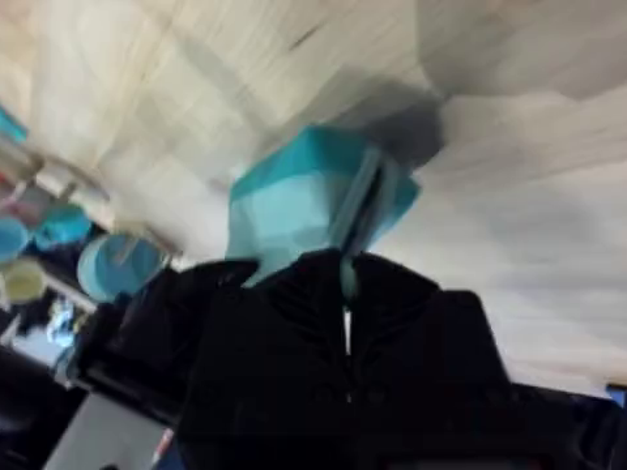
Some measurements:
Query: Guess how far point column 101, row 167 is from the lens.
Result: approx. 24.0 in
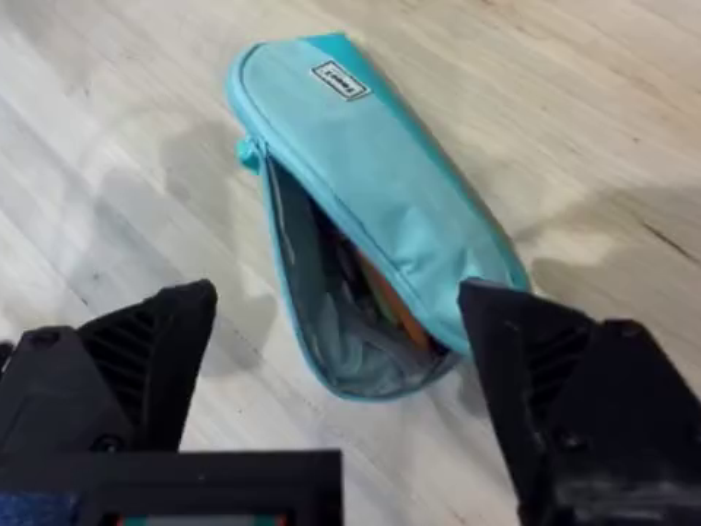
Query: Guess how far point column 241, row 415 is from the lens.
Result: approx. 16.3 in
